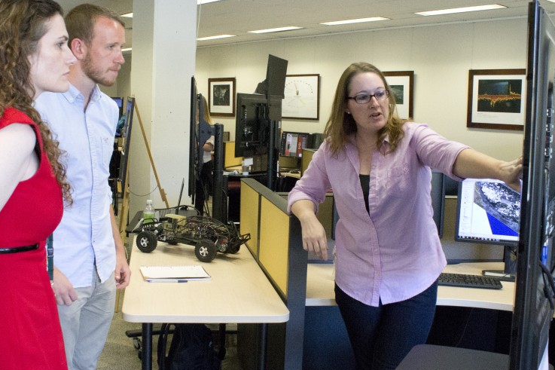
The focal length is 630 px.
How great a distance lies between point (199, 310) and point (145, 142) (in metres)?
3.29

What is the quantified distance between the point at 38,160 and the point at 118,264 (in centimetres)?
89

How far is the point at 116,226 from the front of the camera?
2087 millimetres

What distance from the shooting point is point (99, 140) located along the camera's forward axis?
73.8 inches

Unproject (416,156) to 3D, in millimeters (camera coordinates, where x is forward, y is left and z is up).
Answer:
(1898, -414, 85)

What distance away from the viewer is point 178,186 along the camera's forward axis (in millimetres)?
5586

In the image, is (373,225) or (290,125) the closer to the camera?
(373,225)

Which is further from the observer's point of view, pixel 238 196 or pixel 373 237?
pixel 238 196

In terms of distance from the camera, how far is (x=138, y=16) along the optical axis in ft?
17.9

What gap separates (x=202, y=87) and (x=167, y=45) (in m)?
6.95

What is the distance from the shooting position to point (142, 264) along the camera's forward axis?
2.60 m

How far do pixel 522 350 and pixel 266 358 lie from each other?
1938mm

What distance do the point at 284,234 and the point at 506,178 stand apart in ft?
3.82

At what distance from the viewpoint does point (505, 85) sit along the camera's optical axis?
7.43 metres

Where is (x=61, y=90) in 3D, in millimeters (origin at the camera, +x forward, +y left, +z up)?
(1315, 454, 198)

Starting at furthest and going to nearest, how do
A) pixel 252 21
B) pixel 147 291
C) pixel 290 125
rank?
pixel 290 125 → pixel 252 21 → pixel 147 291

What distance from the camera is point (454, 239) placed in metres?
2.90

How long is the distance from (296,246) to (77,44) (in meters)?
0.94

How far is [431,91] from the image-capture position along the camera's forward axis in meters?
8.23

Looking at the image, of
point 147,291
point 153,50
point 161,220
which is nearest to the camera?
point 147,291

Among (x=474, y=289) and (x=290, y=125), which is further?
(x=290, y=125)

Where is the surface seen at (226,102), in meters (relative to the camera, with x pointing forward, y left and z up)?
(11.61, 0.94, 1.52)

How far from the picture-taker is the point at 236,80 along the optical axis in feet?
37.2
